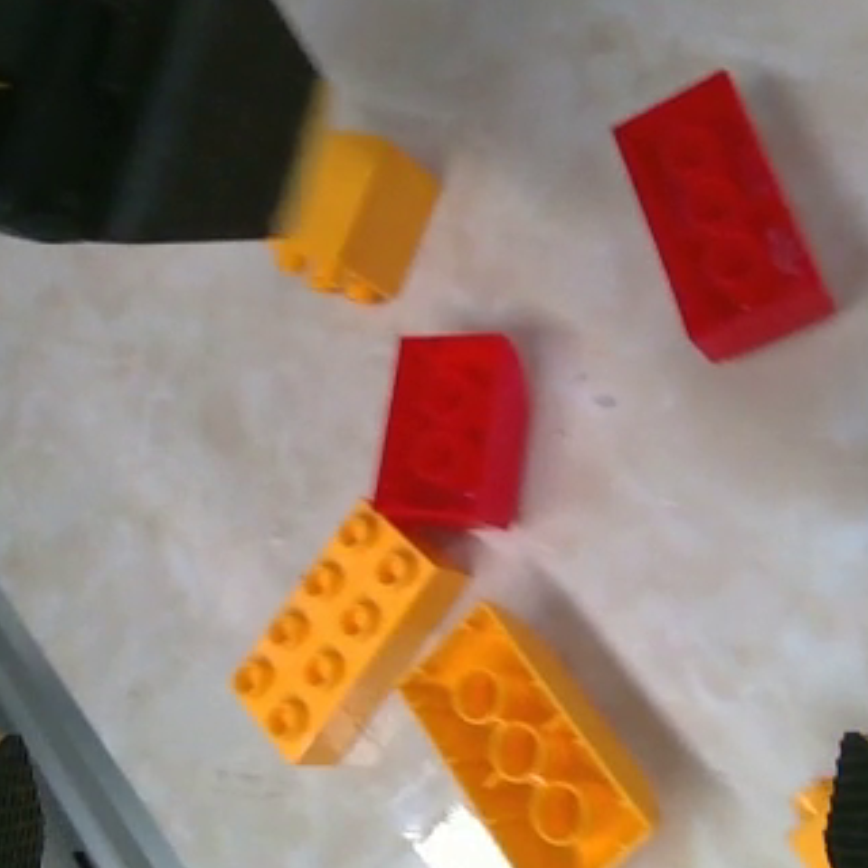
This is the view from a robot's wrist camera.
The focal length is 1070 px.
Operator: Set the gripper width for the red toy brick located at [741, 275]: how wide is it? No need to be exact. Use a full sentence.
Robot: Measured across, the red toy brick located at [741, 275] comes to 0.03 metres.
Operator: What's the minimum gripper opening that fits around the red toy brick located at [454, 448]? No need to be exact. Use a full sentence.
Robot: Side to side, the width of the red toy brick located at [454, 448] is about 0.04 metres.
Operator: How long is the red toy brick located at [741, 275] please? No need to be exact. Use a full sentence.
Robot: Along its longest axis, the red toy brick located at [741, 275] measures 0.07 metres.
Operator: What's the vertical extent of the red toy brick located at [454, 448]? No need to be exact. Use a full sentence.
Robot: The red toy brick located at [454, 448] rises 0.02 metres from the table.
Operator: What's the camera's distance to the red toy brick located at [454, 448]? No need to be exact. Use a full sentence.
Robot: The red toy brick located at [454, 448] is at a depth of 0.27 metres.
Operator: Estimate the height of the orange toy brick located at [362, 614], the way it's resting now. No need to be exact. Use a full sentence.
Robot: As it sits, the orange toy brick located at [362, 614] is 0.02 metres tall.
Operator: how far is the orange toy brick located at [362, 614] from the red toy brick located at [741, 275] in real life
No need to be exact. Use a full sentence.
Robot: The straight-line distance between the red toy brick located at [741, 275] and the orange toy brick located at [362, 614] is 0.12 metres.
